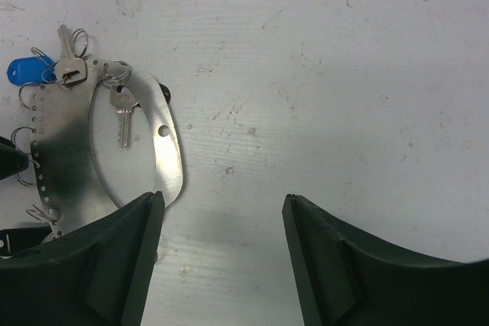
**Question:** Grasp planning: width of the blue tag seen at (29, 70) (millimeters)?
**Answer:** approximately 21 millimeters

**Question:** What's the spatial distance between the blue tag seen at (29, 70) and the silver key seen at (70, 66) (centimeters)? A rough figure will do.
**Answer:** approximately 3 centimeters

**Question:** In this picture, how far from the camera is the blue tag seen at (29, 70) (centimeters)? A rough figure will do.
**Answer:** approximately 24 centimeters

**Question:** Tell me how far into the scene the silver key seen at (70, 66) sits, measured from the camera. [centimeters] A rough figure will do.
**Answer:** approximately 24 centimeters

